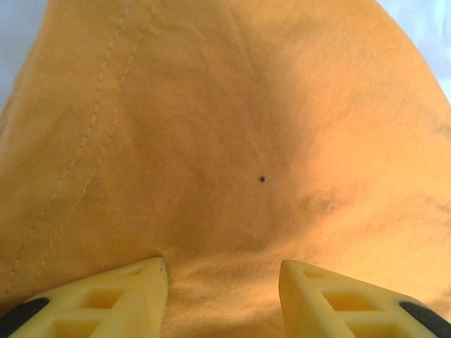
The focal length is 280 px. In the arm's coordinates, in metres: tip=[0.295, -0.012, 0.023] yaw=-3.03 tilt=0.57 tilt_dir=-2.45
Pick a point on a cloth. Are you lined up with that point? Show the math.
Cloth: at (151, 110)
Where the gripper would land: (215, 264)
Offset right in the image ≈ -0.021 m
Offset up in the image ≈ 0.054 m
Image right, in the arm's axes = (cos(yaw), sin(yaw)) = (cos(-3.03), sin(-3.03)) = (-0.994, -0.111)
Image up, in the arm's axes = (-sin(yaw), cos(yaw)) = (0.111, -0.994)
Move = offset right * image right + offset up * image up = -0.021 * (-0.994, -0.111) + 0.054 * (0.111, -0.994) = (0.027, -0.051) m
Target = tip + move = (0.295, -0.012) + (0.027, -0.051) = (0.322, -0.063) m
Distance to move = sqrt(0.027^2 + (-0.051)^2) = 0.058 m
Lined up (within 0.02 m)? 0.058 >= 0.02, so no
